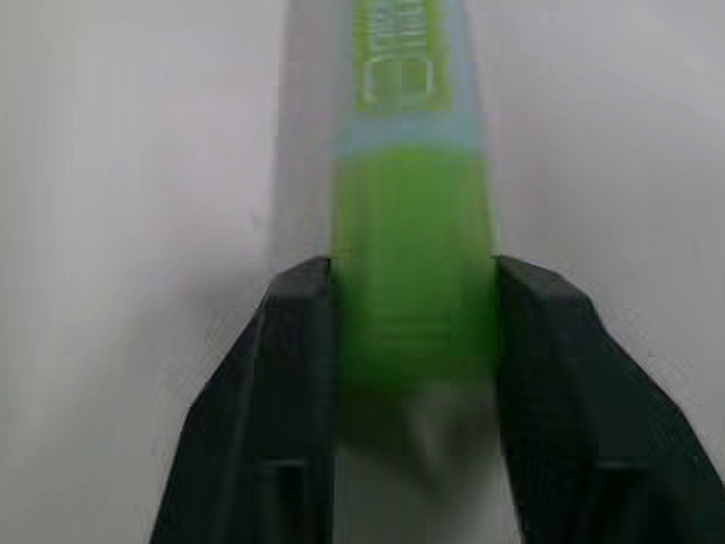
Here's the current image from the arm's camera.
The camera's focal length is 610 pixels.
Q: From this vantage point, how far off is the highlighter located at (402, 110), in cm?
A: around 9.6 cm
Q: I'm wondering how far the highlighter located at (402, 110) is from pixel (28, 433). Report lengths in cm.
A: around 7.6 cm
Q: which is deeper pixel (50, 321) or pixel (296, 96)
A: pixel (296, 96)
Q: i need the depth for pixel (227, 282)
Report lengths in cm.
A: around 10.2 cm
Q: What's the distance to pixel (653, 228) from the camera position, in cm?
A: around 10.9 cm
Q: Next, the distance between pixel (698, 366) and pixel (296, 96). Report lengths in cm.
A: around 8.6 cm
